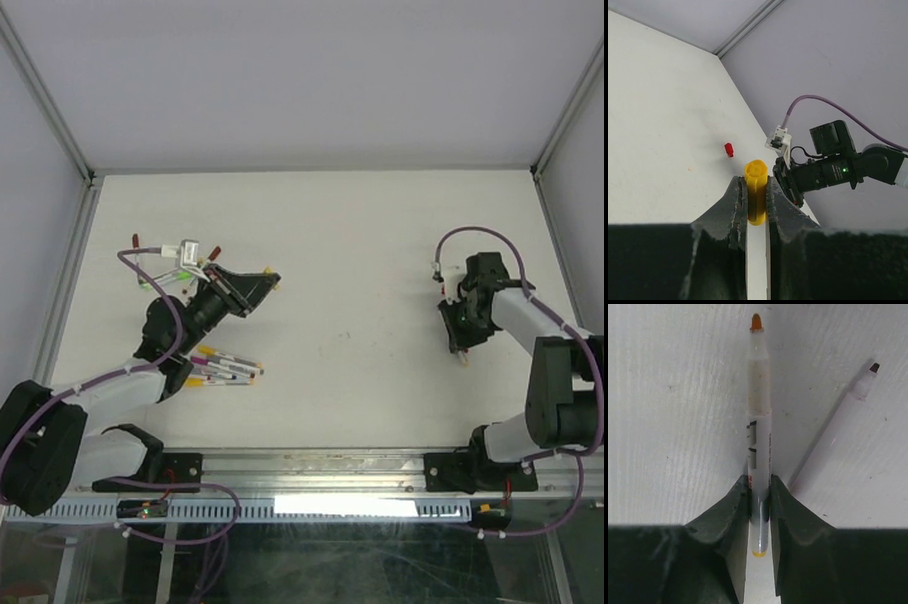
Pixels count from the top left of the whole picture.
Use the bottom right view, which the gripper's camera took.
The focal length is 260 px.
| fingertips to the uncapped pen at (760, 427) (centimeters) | 4 |
